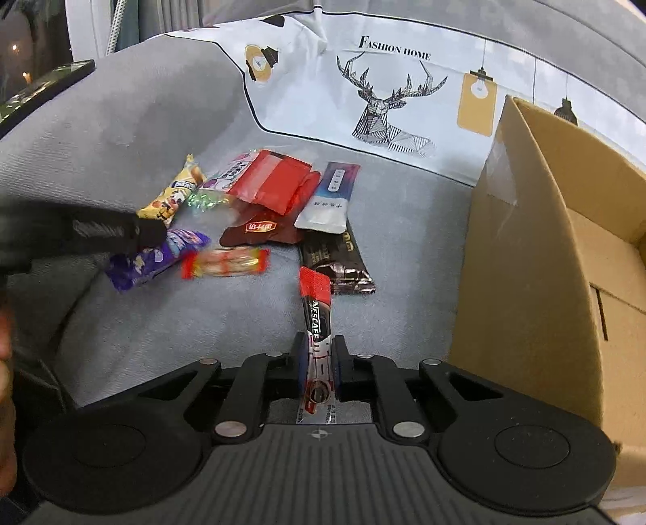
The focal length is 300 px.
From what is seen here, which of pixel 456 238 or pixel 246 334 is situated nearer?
pixel 246 334

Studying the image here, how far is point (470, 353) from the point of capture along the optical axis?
15.7 cm

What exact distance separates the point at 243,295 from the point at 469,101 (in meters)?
0.444

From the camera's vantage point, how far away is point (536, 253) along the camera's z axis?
0.368 feet

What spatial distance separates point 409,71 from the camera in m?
0.401

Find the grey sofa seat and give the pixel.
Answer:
(121, 133)

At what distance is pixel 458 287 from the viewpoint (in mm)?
239

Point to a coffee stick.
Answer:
(317, 322)

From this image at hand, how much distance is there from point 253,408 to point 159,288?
197mm

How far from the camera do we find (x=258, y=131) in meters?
0.384

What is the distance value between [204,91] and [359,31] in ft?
1.083

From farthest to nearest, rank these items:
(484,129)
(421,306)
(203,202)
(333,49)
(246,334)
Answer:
(333,49) > (484,129) > (203,202) > (421,306) > (246,334)

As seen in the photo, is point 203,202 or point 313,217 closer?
point 313,217

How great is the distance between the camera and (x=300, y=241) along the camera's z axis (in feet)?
0.787

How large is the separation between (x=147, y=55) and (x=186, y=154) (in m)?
0.134

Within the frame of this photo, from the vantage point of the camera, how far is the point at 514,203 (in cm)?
15.8

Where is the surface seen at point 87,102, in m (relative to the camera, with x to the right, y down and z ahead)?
(-0.200, -0.145, 0.170)

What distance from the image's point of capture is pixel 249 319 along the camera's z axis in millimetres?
213

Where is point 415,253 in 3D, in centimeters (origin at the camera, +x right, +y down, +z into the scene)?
(8.5, -1.6, 26.2)
